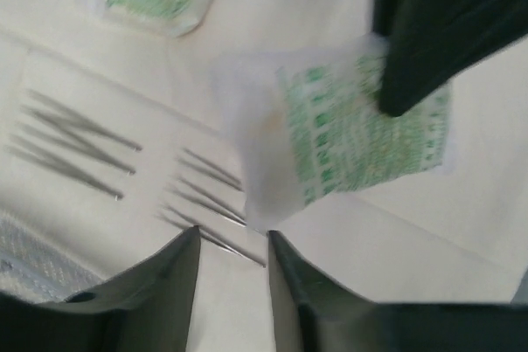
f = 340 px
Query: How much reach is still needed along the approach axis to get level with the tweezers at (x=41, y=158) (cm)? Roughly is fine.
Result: Approx. 16 centimetres.
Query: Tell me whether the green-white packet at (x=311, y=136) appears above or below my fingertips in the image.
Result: In the image, the green-white packet at (x=311, y=136) is above the fingertips.
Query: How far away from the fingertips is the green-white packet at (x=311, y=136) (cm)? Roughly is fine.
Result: roughly 5 centimetres
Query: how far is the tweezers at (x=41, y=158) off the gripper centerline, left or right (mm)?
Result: Around 201 millimetres left.
